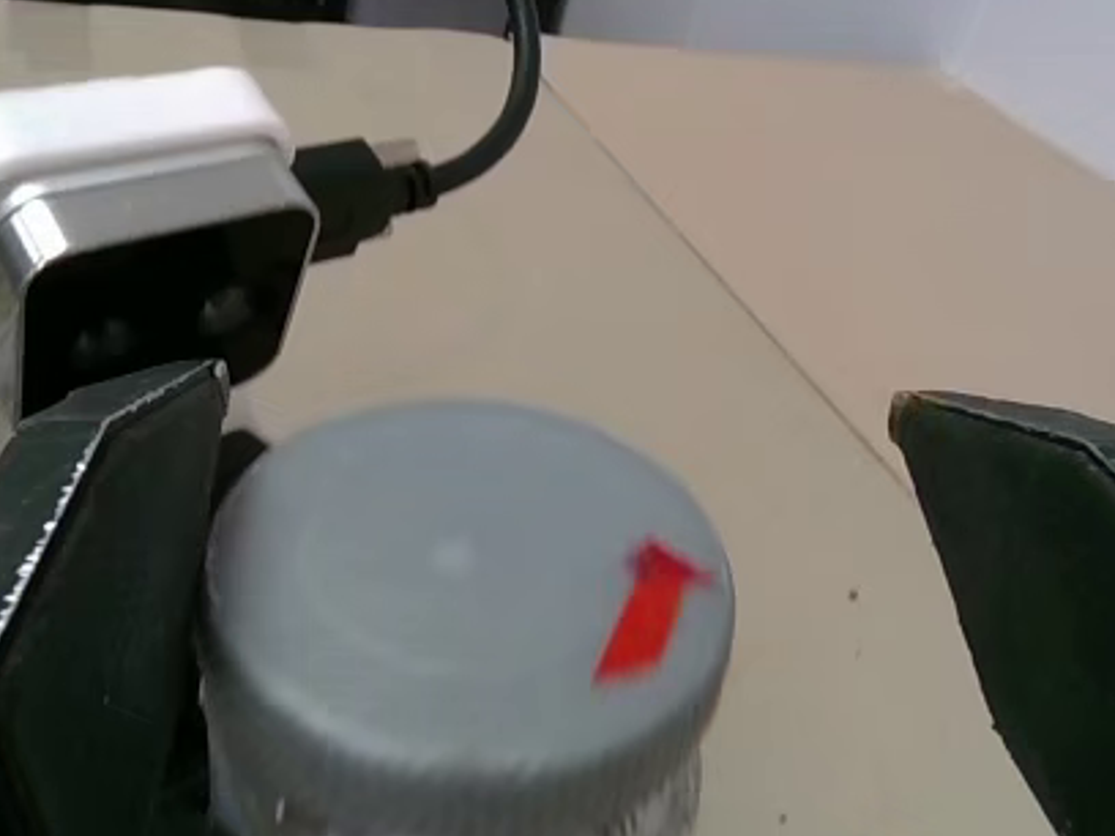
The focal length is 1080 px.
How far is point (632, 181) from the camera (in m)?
0.595
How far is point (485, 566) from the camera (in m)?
0.085
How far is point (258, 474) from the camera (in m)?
0.100
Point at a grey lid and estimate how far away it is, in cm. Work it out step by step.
Location: (446, 602)
Endpoints: (206, 599), (718, 702)
Apparent size = sqrt((718 - 206)**2 + (702 - 599)**2) = 522 px
Real size ~ 4.2 cm
Distance = focal length * real size / apparent size = 1080 * 4.2 / 522 = 8.7 cm
